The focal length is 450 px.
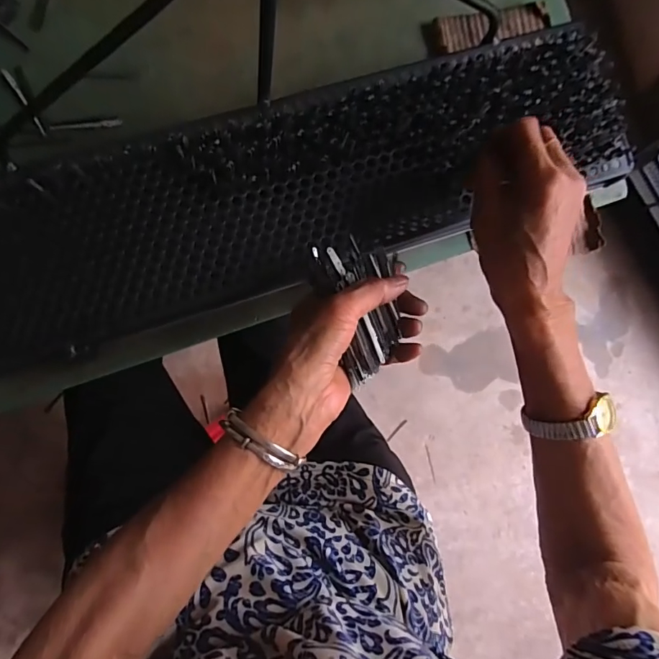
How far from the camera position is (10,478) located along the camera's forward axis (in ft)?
2.851

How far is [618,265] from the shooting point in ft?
4.083

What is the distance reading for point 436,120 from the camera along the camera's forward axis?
386 millimetres

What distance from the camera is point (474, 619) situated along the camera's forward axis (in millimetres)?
1054

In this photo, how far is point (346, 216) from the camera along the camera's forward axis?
0.386m

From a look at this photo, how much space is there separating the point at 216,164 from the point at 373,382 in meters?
0.809

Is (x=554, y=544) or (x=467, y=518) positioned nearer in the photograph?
(x=554, y=544)

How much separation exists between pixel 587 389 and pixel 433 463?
0.817 metres

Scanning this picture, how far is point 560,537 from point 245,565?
250 millimetres

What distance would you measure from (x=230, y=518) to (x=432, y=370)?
0.879 meters

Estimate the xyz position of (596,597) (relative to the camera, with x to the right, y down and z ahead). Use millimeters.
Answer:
(184, 186, 313)

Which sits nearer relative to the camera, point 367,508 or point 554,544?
point 554,544

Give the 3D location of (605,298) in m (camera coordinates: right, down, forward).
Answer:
(0.695, -0.076, 1.196)

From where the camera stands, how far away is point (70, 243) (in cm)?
34.3

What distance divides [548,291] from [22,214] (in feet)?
1.279

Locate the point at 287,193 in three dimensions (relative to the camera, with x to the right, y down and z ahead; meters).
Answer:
(-0.036, -0.110, 0.378)

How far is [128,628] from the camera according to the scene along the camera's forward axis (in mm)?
253

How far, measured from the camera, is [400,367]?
43.11 inches

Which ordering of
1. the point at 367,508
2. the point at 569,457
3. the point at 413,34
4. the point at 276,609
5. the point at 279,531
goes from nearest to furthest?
1. the point at 276,609
2. the point at 569,457
3. the point at 279,531
4. the point at 367,508
5. the point at 413,34

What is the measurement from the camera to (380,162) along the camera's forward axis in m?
0.393

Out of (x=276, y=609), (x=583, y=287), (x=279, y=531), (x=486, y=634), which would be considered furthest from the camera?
(x=583, y=287)

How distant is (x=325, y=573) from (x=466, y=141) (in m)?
0.371

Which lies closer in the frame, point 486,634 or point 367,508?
point 367,508
